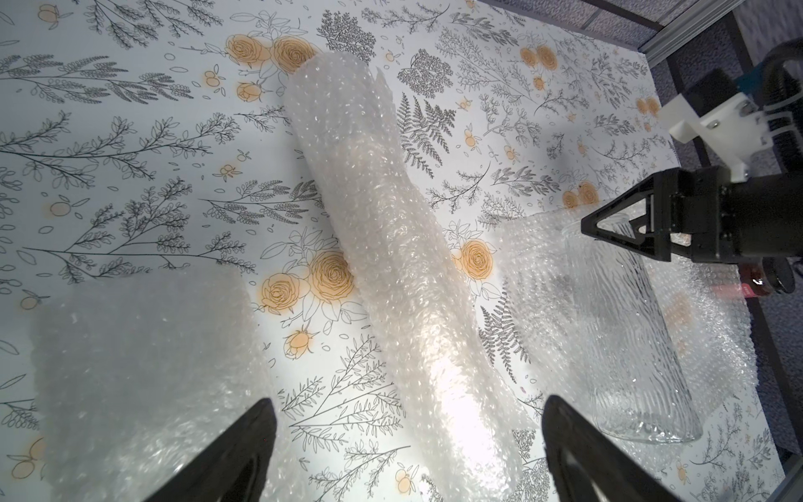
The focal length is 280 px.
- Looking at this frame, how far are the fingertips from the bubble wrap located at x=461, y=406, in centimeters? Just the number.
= 10.8
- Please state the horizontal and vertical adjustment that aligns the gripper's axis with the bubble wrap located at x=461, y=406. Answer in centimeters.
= right 3.7, then down 8.2
